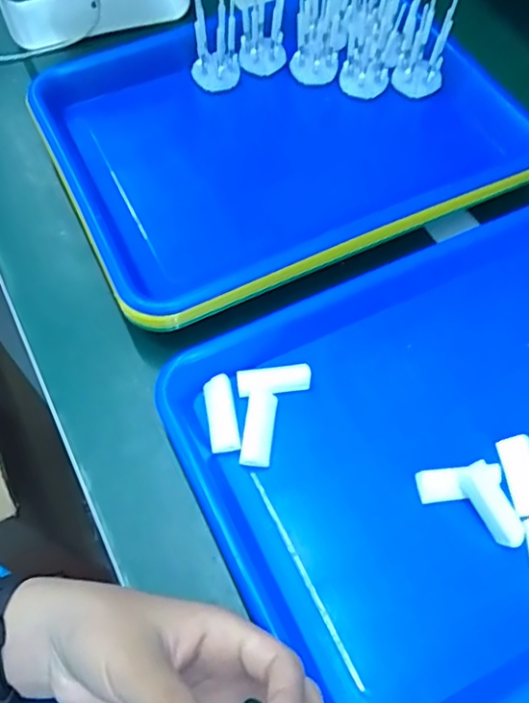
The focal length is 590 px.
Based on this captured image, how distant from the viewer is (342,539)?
34.4 centimetres

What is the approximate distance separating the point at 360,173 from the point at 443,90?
0.095 metres

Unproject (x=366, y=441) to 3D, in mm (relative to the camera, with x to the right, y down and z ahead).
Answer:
(65, 57, 375)

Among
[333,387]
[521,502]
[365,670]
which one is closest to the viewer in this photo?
[365,670]

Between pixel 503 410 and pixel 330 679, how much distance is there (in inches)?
7.68

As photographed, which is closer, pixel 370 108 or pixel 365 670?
pixel 365 670

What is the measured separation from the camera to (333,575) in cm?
33.4

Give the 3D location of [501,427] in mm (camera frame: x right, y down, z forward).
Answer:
(152, 49, 381)

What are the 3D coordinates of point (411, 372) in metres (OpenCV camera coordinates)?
(0.097, 0.014, 0.393)

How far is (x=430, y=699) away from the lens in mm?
301

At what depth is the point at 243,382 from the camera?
37.4cm

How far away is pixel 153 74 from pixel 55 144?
0.102 meters

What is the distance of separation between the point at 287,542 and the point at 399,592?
0.224 feet

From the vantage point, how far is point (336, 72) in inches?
19.36

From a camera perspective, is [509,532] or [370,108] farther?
[370,108]

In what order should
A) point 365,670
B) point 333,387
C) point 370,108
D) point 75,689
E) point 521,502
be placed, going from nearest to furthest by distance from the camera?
point 75,689 < point 365,670 < point 521,502 < point 333,387 < point 370,108

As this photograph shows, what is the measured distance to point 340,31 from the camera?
1.567 ft

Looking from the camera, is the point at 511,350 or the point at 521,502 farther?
the point at 511,350

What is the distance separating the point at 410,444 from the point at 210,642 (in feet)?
0.585

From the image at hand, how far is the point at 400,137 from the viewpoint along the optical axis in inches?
20.47

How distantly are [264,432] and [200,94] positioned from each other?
30.0 cm

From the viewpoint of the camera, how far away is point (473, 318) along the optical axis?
0.404 meters

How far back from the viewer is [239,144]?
1.742ft
